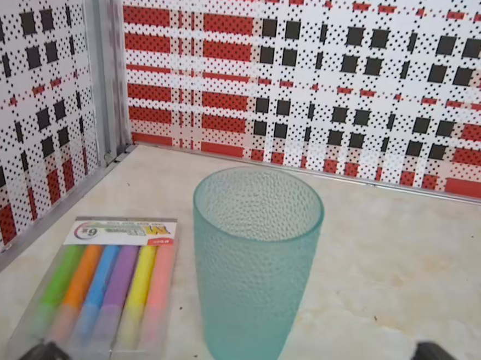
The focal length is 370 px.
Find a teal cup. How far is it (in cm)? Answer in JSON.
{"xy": [272, 241], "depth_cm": 19.1}
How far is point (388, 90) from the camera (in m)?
0.497
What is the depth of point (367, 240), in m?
0.387
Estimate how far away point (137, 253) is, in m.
0.322
